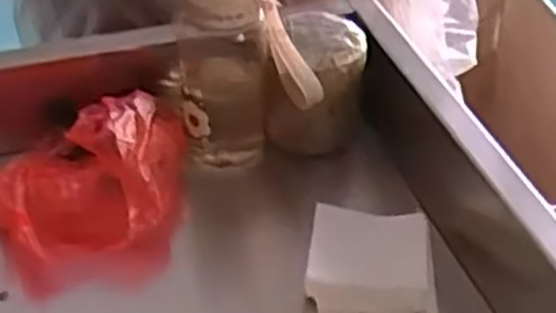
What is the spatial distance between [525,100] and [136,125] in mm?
1175

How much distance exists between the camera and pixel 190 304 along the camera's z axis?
2.334 feet

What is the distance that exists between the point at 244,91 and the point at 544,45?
0.935 metres

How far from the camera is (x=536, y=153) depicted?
187.4 centimetres

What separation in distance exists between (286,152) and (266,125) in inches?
1.39

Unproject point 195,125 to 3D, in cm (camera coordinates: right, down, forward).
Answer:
(-7.8, -3.0, 81.4)

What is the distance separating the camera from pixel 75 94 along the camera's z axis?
91.1 cm

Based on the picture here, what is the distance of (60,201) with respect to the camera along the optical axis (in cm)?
78.3

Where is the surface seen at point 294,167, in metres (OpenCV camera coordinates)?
(0.017, 0.011, 0.848)

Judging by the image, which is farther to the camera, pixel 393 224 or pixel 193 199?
pixel 193 199

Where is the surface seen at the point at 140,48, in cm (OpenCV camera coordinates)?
(-13.5, -10.6, 83.8)

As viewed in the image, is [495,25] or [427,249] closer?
[427,249]

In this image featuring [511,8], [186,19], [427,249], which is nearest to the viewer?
[427,249]

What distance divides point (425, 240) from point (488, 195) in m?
0.066

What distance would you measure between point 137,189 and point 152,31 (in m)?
0.173

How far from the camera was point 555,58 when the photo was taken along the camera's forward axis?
5.359ft

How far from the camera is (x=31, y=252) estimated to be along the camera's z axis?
736 millimetres

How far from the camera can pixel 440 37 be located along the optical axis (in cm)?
120.4

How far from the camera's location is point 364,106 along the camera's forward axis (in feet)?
2.713

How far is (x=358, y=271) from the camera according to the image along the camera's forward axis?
698mm

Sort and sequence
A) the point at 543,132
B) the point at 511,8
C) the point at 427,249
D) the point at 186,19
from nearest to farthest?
1. the point at 427,249
2. the point at 186,19
3. the point at 511,8
4. the point at 543,132

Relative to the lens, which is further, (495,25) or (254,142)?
(495,25)

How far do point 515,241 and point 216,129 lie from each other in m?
0.317
